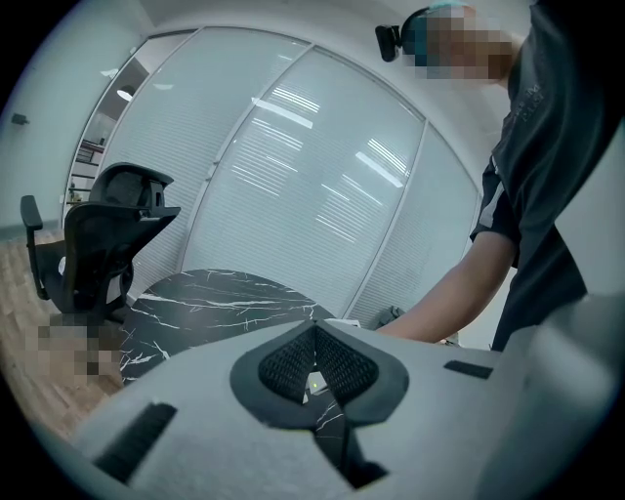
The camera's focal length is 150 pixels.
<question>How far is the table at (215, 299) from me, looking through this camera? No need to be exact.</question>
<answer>about 0.43 m</answer>
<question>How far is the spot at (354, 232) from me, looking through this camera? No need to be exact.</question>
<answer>about 0.88 m</answer>
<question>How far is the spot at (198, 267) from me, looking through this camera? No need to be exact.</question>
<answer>about 0.73 m</answer>
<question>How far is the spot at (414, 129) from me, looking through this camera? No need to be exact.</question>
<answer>about 0.84 m</answer>
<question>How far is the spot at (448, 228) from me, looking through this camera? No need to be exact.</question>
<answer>about 1.07 m</answer>
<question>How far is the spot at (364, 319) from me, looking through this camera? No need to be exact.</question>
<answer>about 1.03 m</answer>
